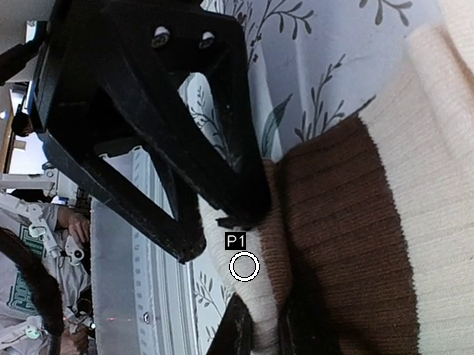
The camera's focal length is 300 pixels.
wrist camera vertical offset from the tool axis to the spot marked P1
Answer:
up by 0.020 meters
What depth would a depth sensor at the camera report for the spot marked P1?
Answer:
approx. 0.083 meters
